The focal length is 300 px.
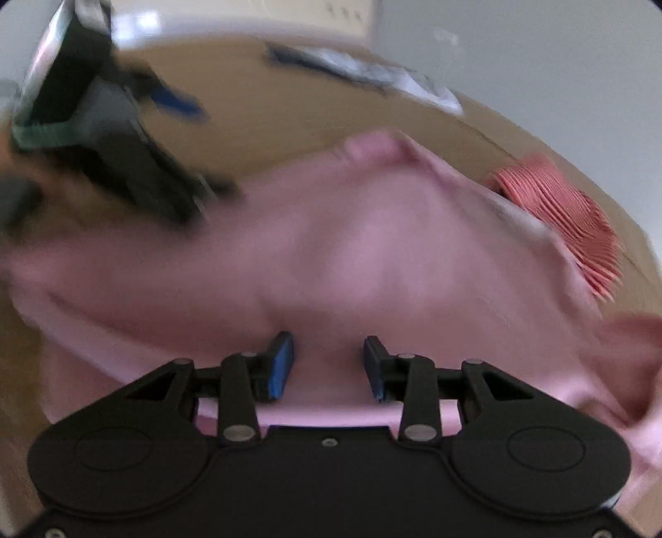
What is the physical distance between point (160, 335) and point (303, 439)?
0.112 metres

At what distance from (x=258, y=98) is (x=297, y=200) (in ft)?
1.161

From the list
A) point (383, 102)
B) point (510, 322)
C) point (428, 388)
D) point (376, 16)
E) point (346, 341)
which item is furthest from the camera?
point (376, 16)

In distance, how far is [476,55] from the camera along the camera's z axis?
1276 millimetres

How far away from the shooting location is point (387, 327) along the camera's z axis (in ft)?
0.523

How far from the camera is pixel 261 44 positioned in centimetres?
108.5

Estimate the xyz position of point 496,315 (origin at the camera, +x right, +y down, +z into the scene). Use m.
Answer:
(0.111, 0.026, 0.183)

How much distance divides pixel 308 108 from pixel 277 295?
0.405 meters

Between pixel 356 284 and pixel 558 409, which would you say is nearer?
pixel 558 409

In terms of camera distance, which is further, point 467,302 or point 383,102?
point 383,102

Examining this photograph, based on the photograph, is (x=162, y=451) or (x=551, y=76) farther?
(x=551, y=76)

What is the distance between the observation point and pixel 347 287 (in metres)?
0.171

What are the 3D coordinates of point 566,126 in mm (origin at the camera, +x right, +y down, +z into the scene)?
(1189, -747, 1075)

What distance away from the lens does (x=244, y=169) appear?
0.909 feet

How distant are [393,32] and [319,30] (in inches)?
20.86

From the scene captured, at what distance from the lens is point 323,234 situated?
191mm

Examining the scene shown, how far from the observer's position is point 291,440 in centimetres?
5.7

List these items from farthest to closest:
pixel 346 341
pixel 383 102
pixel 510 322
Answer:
pixel 383 102, pixel 510 322, pixel 346 341

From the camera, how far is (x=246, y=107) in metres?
0.409

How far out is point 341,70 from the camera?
2.513 feet

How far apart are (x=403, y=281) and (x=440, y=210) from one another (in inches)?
3.56

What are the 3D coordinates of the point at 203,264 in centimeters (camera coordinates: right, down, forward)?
(-7.1, -0.6, 16.5)

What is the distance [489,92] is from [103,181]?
72.15 inches
